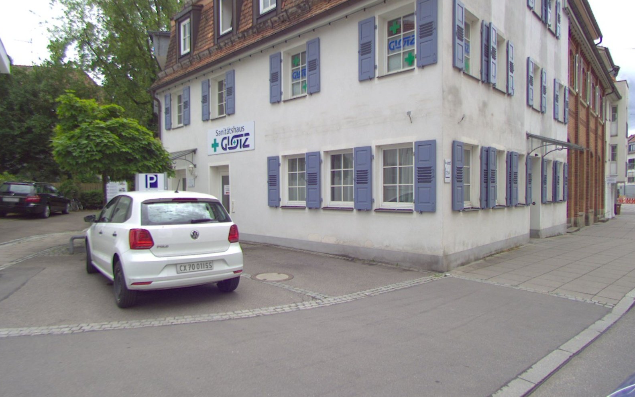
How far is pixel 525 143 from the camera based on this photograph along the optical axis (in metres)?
11.1

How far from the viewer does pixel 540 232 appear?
12656 mm

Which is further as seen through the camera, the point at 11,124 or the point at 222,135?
the point at 11,124

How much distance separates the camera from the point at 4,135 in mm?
23230

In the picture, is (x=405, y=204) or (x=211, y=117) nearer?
(x=405, y=204)

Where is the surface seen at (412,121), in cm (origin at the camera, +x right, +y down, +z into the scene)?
(188, -149, 803)

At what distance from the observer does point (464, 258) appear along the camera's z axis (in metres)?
8.26

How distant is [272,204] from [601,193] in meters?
21.2

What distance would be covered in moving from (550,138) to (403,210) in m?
7.77

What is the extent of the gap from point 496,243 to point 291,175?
5394mm

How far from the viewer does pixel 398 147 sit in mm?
8429

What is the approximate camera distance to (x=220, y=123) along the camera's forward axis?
41.3 feet

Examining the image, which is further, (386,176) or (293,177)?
(293,177)

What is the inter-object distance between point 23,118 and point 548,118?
27.8 meters

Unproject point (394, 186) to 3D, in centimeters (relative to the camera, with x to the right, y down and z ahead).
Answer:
(168, -26, 885)

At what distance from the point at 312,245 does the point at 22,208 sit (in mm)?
13027

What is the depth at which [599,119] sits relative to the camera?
76.0 ft

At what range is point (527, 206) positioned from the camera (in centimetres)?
1140

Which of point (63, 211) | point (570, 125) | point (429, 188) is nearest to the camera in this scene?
point (429, 188)

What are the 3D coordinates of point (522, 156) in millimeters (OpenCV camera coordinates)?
(5730, -1134, 11464)

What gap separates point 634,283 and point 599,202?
64.3ft

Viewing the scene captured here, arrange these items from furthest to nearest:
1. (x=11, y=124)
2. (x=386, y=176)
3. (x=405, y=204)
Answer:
(x=11, y=124), (x=386, y=176), (x=405, y=204)

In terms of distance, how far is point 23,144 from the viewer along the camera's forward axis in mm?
23564
